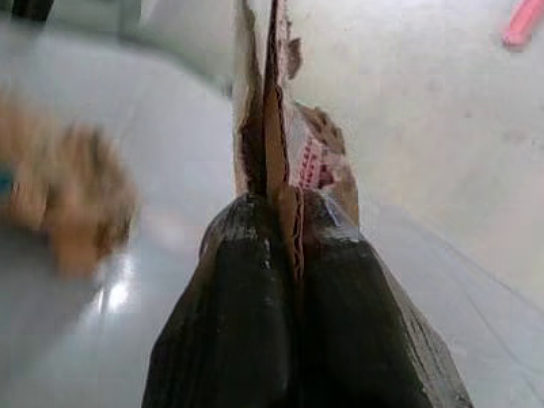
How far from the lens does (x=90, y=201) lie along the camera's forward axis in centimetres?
23.8

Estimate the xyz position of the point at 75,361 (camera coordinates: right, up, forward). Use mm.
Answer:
(-75, -59, 204)

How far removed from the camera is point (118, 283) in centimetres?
25.9

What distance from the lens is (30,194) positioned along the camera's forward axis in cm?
21.5

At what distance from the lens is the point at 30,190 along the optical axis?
0.216 m

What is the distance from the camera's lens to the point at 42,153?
0.256 meters

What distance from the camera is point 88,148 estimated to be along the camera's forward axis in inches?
12.15

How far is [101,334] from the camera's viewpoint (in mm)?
223

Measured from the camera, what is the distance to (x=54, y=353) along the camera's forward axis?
0.663 ft

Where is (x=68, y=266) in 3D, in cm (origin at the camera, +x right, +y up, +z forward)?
(-9.5, -2.9, 24.7)

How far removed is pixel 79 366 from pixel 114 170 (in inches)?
4.85

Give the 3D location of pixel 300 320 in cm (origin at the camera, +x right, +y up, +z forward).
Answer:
(0.3, -1.4, 6.9)

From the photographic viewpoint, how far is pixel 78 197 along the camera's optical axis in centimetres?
23.2

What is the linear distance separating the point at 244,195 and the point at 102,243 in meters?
0.176
